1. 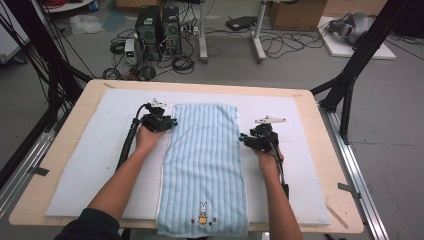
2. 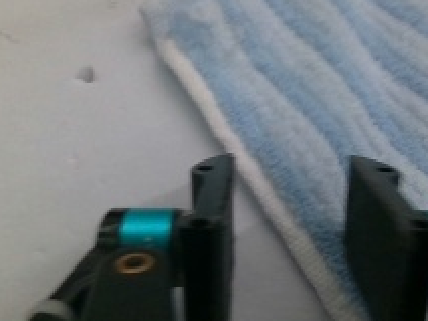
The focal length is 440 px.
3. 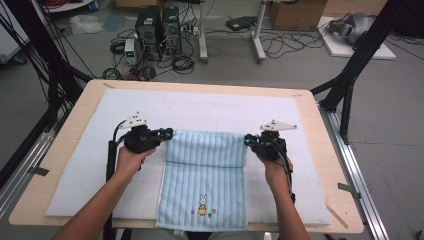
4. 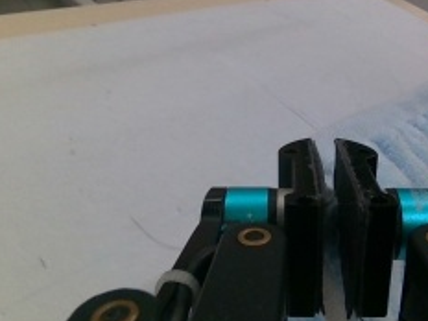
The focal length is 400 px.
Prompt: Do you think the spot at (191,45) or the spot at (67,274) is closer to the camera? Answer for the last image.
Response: The spot at (67,274).

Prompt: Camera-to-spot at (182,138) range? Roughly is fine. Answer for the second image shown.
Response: Roughly 132 millimetres.

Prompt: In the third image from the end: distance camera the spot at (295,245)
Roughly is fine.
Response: Roughly 113 millimetres.

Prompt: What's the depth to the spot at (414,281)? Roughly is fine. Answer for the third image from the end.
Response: Roughly 68 millimetres.

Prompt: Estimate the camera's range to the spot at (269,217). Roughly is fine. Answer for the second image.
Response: Roughly 117 millimetres.

